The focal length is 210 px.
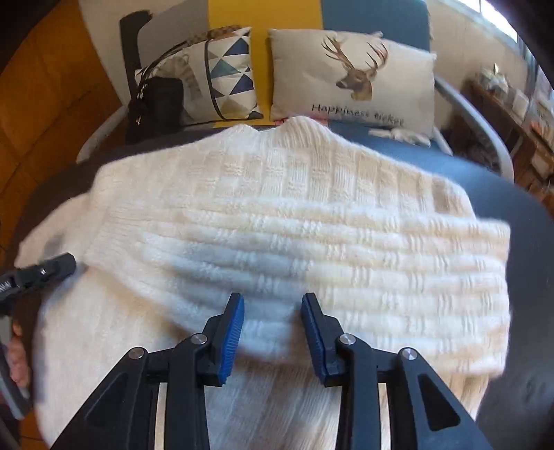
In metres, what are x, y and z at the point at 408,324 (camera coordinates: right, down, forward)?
(0.075, 0.046, 0.094)

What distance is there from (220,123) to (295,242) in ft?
2.137

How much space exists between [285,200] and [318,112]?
0.507m

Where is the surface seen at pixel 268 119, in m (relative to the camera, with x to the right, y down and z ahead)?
(-0.012, -0.383, 0.588)

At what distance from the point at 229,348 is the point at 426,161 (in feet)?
1.984

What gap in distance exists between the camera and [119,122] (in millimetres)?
562

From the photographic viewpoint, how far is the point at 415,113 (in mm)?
417

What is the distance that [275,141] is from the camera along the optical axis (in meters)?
0.184

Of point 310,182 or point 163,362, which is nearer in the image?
point 163,362

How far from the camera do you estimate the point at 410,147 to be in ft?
1.487

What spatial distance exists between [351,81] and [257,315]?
585 millimetres

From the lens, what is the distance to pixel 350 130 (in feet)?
1.668

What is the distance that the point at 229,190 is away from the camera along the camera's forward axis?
162 millimetres

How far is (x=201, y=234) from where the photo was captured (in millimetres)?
144

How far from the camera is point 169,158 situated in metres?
0.198

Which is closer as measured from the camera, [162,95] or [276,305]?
[276,305]

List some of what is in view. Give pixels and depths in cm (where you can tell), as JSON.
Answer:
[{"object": "triangle-patterned cushion", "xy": [225, 76], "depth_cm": 47.4}, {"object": "dark table", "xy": [540, 242]}, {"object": "black bag", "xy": [156, 104], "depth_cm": 46.1}, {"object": "white glove", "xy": [402, 133], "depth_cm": 46.2}, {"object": "white knitted sweater", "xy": [298, 222], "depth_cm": 13.7}, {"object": "deer cushion", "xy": [353, 76], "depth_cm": 39.9}]
